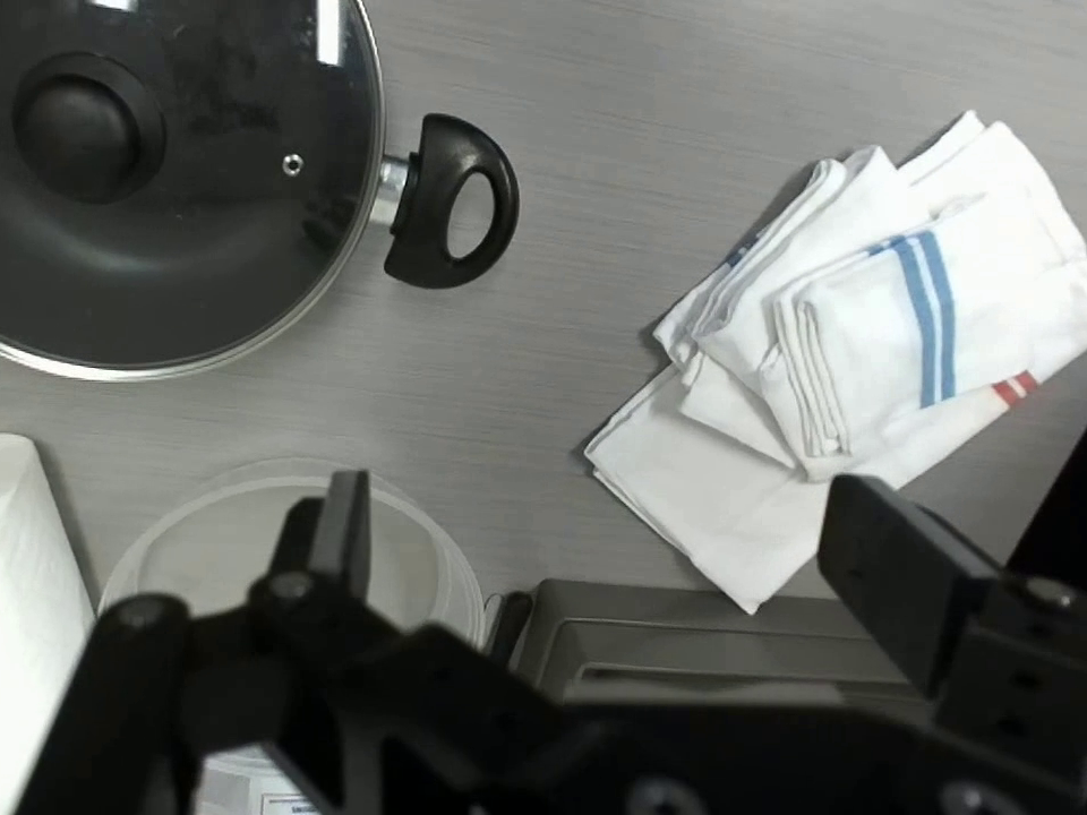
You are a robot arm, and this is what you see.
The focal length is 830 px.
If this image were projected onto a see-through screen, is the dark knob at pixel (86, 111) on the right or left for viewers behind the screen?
right

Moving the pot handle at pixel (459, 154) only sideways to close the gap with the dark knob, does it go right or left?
left

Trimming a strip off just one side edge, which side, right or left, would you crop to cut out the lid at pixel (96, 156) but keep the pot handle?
left

